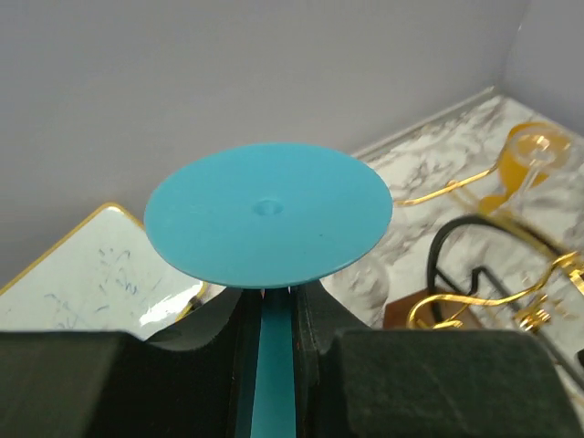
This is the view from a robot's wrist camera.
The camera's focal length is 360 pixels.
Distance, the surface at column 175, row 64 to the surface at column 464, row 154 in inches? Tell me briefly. Around 23.2 inches, point to point.
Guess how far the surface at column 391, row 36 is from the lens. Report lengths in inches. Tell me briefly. 24.8 inches from the camera.
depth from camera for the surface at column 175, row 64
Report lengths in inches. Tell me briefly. Looks like 18.7 inches.
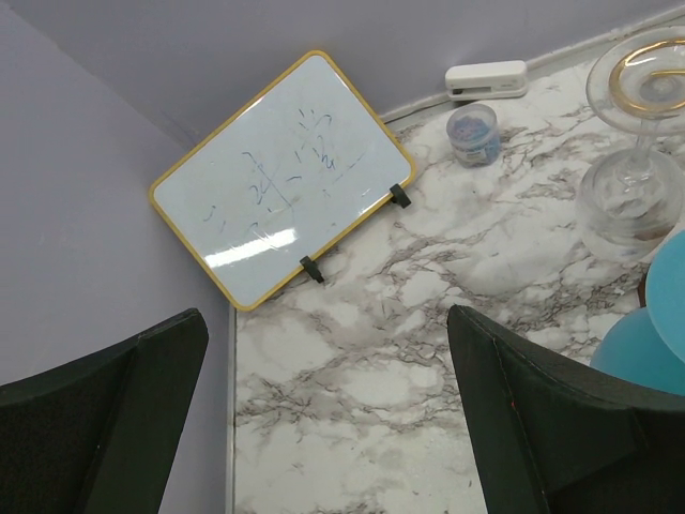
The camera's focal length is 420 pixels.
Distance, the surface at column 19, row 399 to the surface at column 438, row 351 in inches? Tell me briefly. Around 17.0 inches, point to point.
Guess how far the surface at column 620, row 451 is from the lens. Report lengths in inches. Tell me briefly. 2.3 inches from the camera.
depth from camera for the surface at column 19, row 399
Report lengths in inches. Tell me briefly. Looks like 2.8 inches.
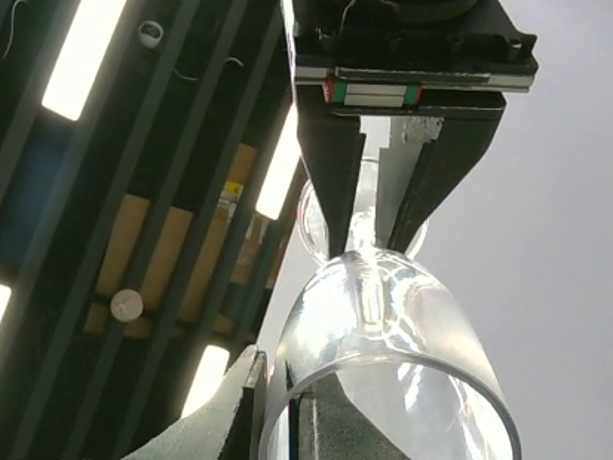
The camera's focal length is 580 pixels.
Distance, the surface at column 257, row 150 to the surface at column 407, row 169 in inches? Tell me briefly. Around 72.3 inches, point to point.
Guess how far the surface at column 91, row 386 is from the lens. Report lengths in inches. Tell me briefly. 66.2 inches from the camera.
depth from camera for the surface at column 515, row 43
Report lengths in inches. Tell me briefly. Looks like 7.5 inches.
